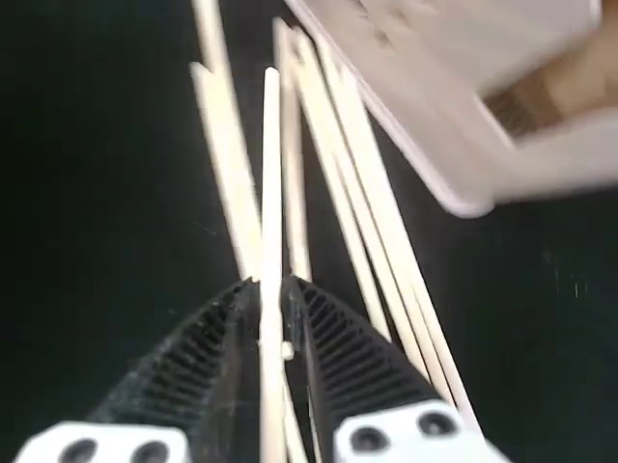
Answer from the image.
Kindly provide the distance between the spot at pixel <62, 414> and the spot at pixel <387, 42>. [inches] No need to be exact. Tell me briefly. Around 7 in.
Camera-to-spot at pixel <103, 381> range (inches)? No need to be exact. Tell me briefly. 7 in.
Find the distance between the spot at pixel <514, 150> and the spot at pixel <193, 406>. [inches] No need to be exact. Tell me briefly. Around 5 in, point to point.
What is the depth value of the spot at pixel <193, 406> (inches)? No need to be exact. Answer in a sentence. I'd say 3 in.
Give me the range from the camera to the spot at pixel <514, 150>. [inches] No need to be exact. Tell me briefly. About 6 in from the camera.
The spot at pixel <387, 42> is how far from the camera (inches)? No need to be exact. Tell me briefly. Roughly 7 in.
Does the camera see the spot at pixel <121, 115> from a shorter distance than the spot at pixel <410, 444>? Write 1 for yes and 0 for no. 0
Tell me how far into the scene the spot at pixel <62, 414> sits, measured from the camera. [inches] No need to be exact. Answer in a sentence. I'd estimate 6 in.
